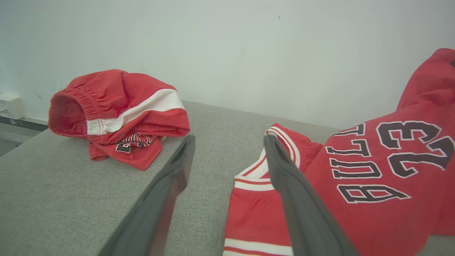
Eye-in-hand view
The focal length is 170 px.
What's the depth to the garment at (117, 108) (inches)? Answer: ~8.9 inches
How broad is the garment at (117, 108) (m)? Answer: ~0.117 meters
